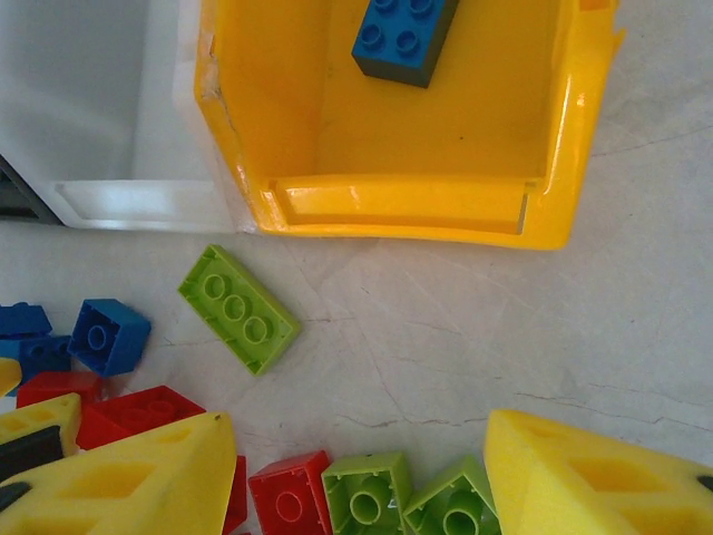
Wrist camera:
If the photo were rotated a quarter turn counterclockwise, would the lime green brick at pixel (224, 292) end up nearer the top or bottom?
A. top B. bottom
B
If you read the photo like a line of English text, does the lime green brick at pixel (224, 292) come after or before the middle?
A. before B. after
A
